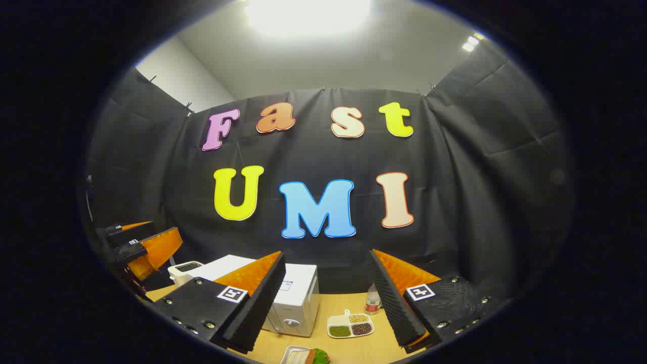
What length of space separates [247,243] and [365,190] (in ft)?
2.186

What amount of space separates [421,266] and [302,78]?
2546 millimetres

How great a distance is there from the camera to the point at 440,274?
59.5cm

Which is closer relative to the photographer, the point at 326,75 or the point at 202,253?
the point at 202,253

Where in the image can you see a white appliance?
(184, 270)

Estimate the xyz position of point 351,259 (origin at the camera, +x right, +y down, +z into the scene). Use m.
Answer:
(0.126, 0.395, 0.689)

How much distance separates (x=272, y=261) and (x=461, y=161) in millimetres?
974

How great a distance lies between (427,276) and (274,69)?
96.51 inches

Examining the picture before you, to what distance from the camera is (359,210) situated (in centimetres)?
73.7

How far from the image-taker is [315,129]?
0.841 metres

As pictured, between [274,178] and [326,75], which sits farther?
[326,75]

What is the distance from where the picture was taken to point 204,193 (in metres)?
0.747

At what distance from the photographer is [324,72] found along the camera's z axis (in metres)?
1.648

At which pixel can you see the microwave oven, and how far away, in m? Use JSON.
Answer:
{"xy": [295, 298], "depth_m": 0.329}

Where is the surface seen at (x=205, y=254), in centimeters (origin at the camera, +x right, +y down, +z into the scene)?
(-69.8, 45.4, 67.0)

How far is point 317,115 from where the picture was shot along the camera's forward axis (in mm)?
866

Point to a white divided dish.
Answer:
(351,326)

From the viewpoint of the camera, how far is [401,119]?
2.751 ft

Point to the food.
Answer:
(308, 356)

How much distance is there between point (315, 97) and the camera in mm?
897

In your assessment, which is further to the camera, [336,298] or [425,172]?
[425,172]

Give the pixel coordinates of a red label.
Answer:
(371, 307)
